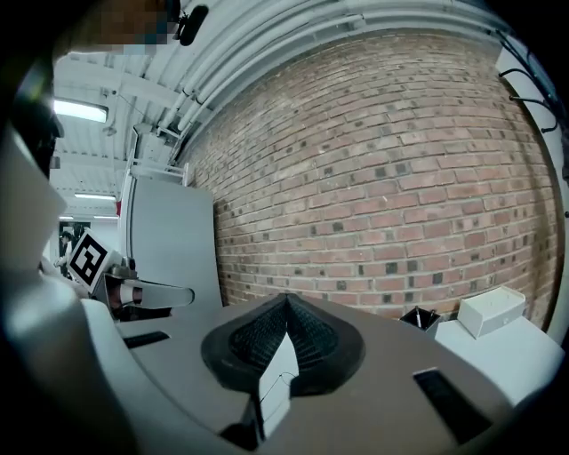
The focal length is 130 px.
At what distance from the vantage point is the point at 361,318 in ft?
0.22

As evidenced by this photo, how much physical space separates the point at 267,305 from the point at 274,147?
0.77m

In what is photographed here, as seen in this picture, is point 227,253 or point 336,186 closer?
point 336,186

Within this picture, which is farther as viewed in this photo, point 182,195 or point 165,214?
point 182,195

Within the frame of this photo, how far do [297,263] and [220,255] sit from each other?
629mm

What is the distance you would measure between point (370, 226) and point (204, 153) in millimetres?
1525

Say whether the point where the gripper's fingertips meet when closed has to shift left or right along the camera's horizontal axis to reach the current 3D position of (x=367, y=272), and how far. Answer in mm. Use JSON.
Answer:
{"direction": "right", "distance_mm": 307}

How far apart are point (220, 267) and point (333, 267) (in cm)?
81.0

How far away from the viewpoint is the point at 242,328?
0.200 feet

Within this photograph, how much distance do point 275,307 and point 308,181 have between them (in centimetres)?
55.6

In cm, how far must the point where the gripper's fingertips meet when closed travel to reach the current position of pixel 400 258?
49.8

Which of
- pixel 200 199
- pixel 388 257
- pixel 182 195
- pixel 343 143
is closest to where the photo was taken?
pixel 388 257

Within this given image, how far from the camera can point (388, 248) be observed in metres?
0.41

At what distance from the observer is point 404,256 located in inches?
14.97

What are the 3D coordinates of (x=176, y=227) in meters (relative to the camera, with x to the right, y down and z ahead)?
(-0.618, -0.003, 0.621)

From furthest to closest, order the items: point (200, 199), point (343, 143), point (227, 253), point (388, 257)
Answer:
point (227, 253), point (200, 199), point (343, 143), point (388, 257)

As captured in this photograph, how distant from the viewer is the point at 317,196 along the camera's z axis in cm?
55.1

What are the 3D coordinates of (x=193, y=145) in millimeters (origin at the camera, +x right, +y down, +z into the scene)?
(-1215, -1065, 1360)

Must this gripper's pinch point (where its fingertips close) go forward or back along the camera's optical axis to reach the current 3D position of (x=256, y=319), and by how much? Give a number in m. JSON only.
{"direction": "back", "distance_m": 0.035}

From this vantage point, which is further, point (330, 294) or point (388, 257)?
point (330, 294)

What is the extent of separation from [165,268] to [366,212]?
3.177 feet

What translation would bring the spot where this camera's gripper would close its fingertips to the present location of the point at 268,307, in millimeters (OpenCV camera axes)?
(-7, 7, -16)

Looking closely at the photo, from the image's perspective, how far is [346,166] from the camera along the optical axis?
0.49 meters

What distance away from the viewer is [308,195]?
574mm

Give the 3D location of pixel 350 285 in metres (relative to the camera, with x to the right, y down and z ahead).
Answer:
(0.249, 0.229, 0.474)

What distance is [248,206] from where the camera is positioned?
763 mm

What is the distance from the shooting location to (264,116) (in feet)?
2.37
